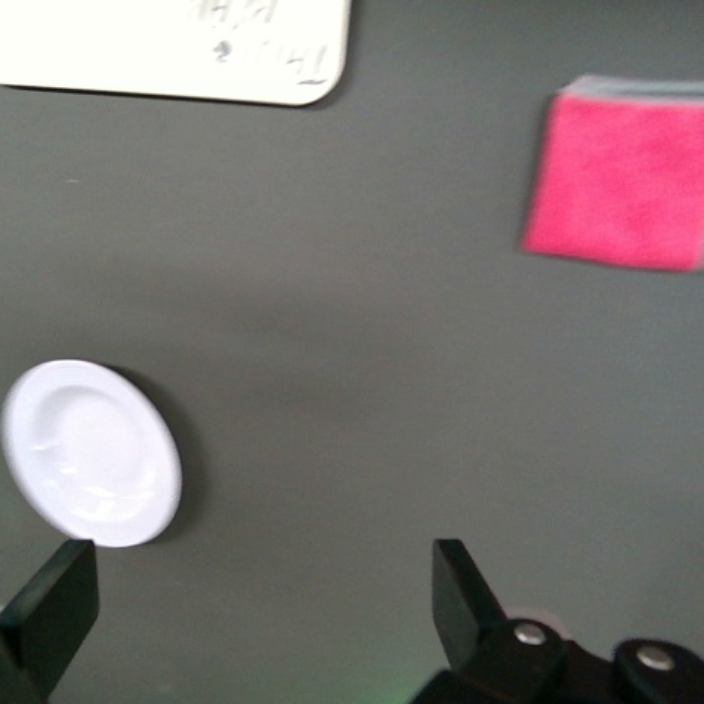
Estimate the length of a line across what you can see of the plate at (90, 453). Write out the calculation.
True size ≈ 22.8 cm
Edges: (17, 380), (164, 527)
Size in the image = √((164 − 17)² + (527 − 380)²) = 208 px
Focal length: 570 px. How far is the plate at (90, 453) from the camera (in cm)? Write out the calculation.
Distance = focal length × true size / size in the image = 570 × 22.8 / 208 = 62.5 cm
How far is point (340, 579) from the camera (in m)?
0.587
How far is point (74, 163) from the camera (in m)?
0.560
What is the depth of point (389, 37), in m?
0.435
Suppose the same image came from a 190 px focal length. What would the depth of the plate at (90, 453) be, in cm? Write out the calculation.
Distance = focal length × true size / size in the image = 190 × 22.8 / 208 = 20.8 cm
